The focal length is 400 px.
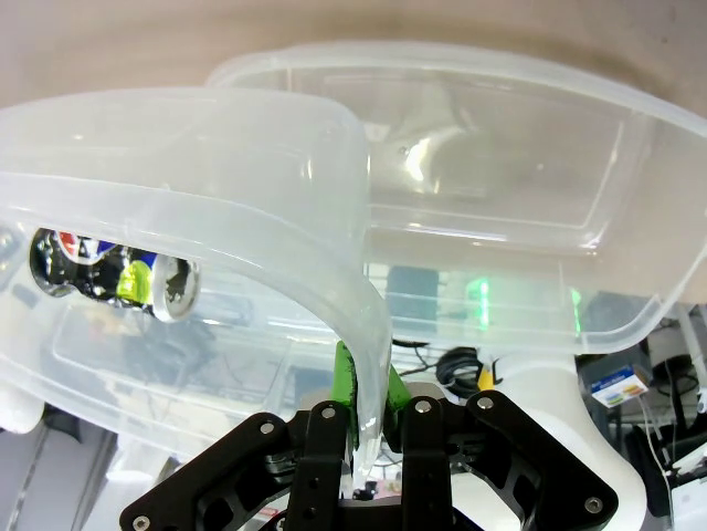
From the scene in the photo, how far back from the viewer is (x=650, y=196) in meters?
0.28

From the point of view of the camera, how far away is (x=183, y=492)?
0.257ft

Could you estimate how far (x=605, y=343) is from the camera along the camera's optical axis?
0.950 feet

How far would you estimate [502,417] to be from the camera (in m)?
0.10

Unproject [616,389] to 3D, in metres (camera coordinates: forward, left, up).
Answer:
(1.254, -1.001, -0.442)

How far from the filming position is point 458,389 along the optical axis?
2.553 ft

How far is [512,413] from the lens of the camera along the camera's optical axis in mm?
101

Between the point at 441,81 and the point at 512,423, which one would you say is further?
the point at 441,81

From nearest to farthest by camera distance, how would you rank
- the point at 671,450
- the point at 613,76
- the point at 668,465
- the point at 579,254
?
1. the point at 613,76
2. the point at 579,254
3. the point at 668,465
4. the point at 671,450

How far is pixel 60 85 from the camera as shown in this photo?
28.1cm

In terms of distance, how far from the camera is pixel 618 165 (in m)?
0.27

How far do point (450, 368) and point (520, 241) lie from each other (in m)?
0.46

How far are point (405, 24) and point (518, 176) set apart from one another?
0.15 m

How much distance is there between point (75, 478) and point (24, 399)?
2.78 meters

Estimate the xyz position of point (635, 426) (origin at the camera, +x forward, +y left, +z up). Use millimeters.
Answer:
(1924, -1748, -947)

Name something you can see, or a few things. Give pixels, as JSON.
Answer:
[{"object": "can", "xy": [112, 278]}]

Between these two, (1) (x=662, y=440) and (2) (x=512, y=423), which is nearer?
(2) (x=512, y=423)

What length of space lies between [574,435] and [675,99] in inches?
13.57
